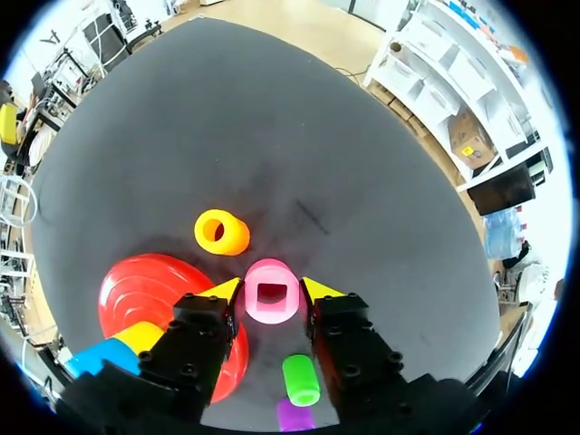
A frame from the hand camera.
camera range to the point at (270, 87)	19 cm.
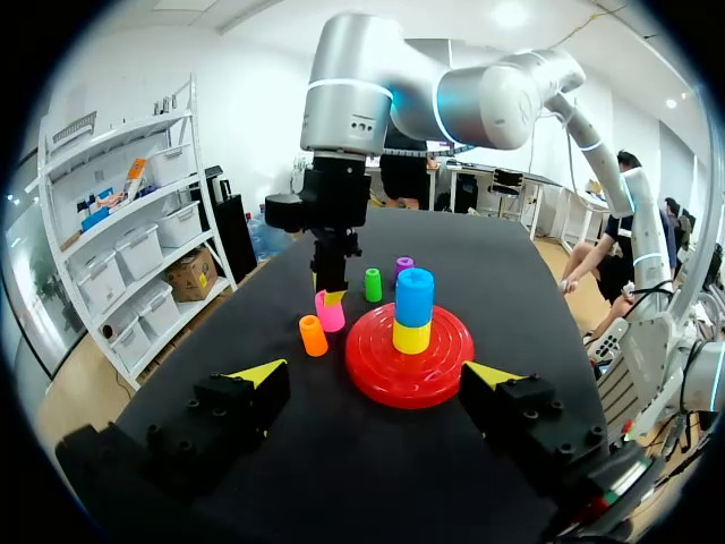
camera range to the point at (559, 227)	211 cm.
